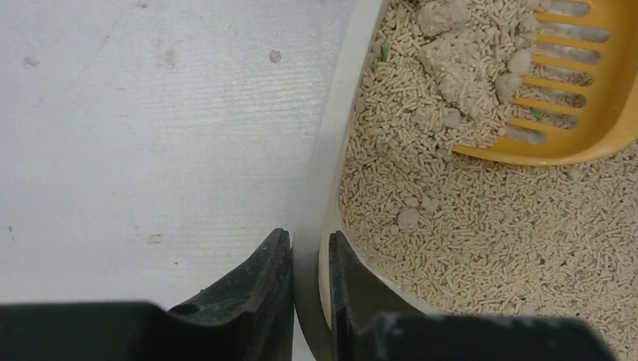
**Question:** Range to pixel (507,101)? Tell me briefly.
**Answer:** Roughly 21.4 centimetres.

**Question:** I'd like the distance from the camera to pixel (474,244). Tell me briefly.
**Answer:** Somewhere near 22.9 centimetres.

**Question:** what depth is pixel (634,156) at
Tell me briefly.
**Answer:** 21.7 centimetres, roughly.

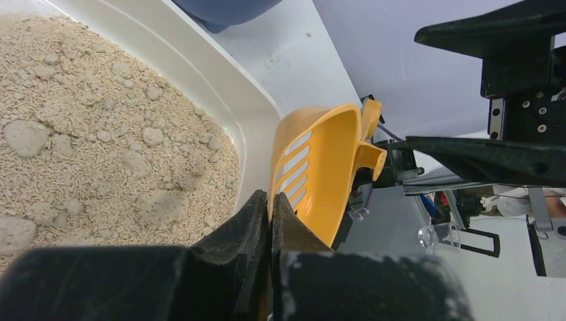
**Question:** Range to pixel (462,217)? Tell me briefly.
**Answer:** Roughly 136.2 centimetres.

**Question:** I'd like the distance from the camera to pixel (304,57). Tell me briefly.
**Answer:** Somewhere near 59.0 centimetres.

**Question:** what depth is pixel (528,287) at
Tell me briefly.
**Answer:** 205.2 centimetres, roughly.

